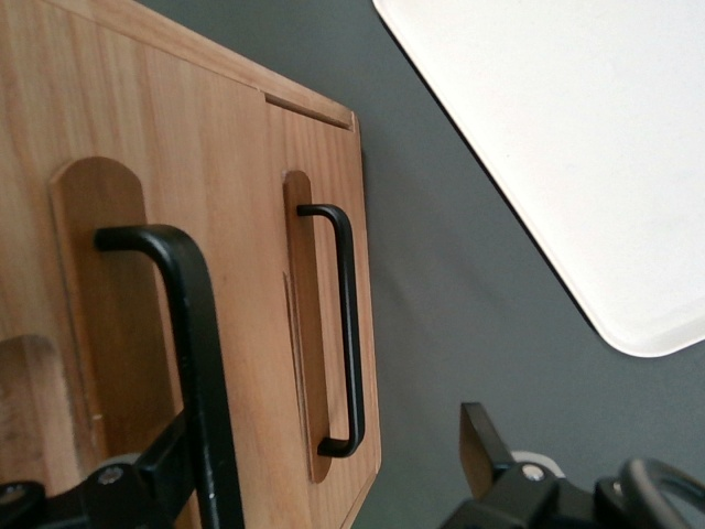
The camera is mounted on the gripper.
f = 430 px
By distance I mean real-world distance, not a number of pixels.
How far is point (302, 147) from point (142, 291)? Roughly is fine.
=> about 0.16 meters
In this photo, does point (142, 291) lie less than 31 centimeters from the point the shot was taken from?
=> yes
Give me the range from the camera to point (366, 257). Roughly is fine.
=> about 0.38 meters
